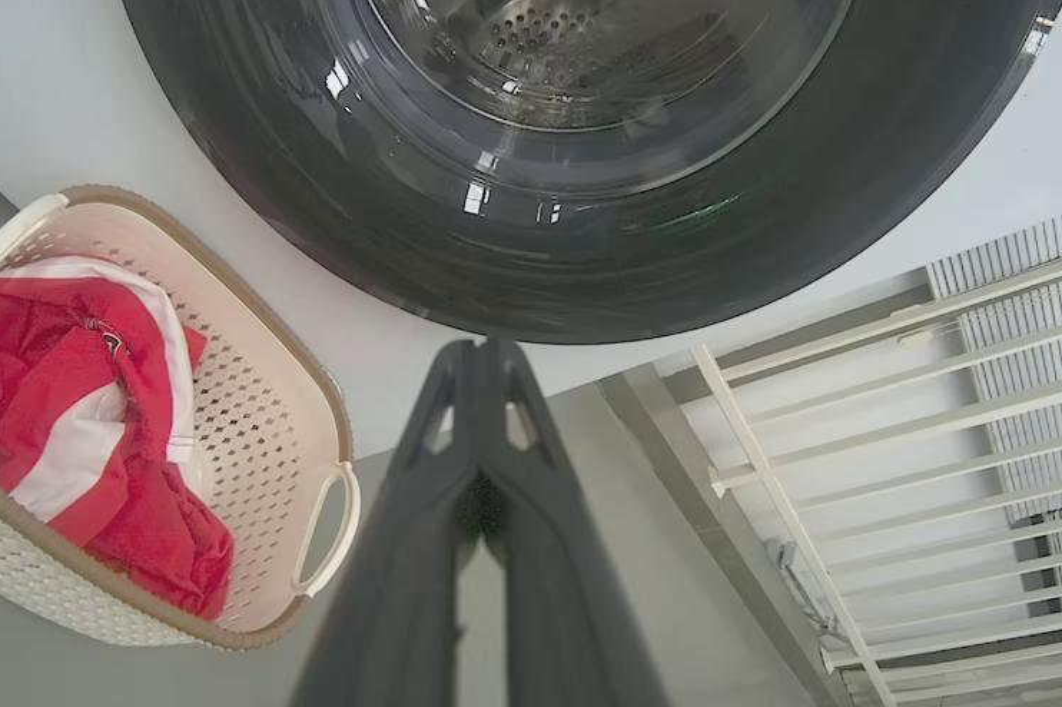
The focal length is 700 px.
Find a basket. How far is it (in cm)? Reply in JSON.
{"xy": [271, 458], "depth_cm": 60.9}
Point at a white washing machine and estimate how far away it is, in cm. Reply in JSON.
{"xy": [583, 43], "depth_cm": 45.3}
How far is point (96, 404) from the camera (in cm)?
44.3
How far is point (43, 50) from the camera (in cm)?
45.5
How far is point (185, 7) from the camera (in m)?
0.39
